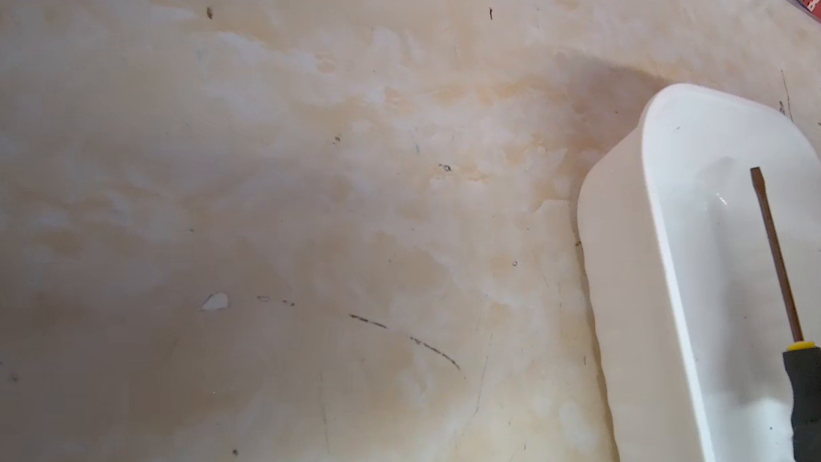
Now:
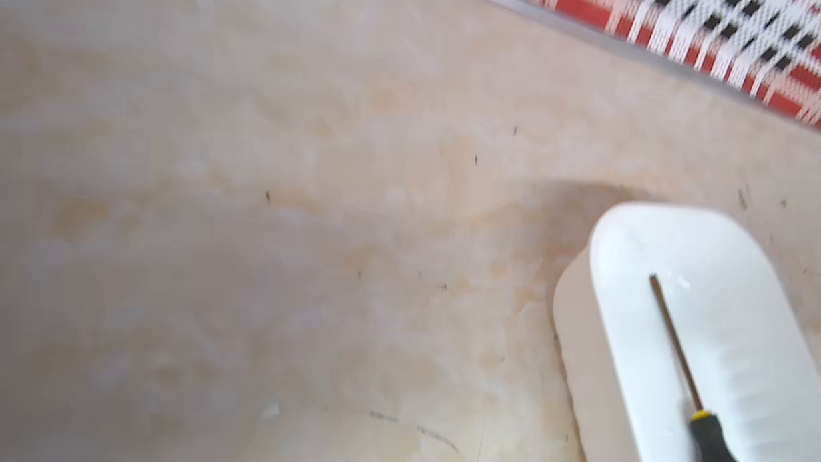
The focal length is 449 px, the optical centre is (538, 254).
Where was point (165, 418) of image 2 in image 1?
[59, 299]
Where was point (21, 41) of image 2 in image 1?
out of view
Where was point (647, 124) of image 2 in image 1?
[689, 8]
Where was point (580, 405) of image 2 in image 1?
[605, 324]
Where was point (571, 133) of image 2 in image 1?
[604, 2]
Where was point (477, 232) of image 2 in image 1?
[490, 105]
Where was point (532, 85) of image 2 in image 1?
out of view
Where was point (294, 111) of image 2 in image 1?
out of view
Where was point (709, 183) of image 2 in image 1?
[749, 89]
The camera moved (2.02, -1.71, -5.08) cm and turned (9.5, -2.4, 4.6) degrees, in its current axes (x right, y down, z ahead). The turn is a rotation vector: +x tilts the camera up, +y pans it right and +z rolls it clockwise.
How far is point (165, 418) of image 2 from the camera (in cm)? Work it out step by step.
In image 1: (59, 299)
Lens distortion: small, but non-square pixels can throw off triangulation
Depth by eye ≈ 18.0 cm
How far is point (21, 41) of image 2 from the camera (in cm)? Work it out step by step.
In image 1: out of view, so can't triangulate
Depth by eye ≈ 21.8 cm
